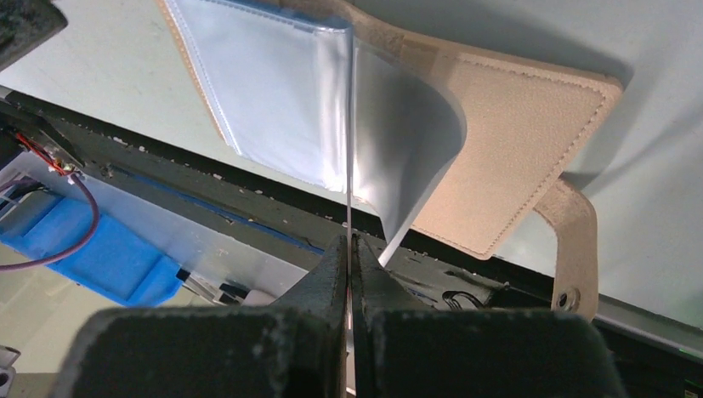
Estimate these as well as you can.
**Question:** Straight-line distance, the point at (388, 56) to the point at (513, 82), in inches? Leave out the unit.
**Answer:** 1.5

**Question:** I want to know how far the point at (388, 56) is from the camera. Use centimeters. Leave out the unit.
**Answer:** 11.2

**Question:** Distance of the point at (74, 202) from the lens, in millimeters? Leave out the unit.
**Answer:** 651

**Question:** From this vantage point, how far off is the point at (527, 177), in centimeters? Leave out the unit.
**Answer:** 12.6

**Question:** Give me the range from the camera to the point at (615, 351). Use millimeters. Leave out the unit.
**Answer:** 196

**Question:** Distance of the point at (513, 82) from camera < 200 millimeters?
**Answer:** Yes

